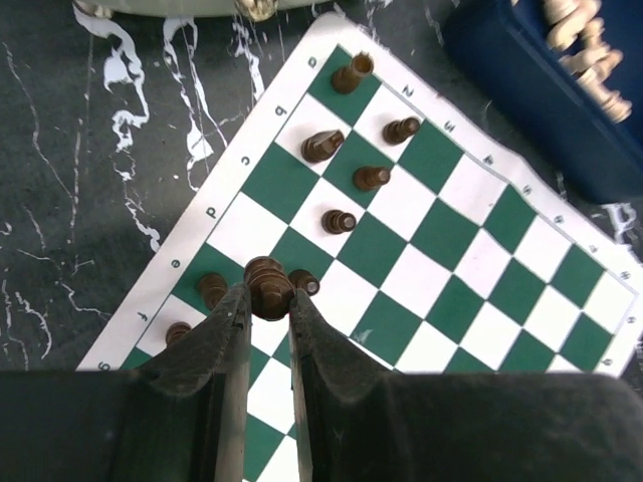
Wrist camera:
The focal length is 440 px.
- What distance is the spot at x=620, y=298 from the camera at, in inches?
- 13.8 inches.
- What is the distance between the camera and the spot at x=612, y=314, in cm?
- It's 34.9 centimetres away.
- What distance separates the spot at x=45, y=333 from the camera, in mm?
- The depth is 229 millimetres.
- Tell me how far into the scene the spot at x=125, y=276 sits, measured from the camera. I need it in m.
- 0.242 metres, roughly.
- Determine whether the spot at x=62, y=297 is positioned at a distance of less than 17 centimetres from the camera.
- no
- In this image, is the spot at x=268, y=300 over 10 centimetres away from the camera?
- yes
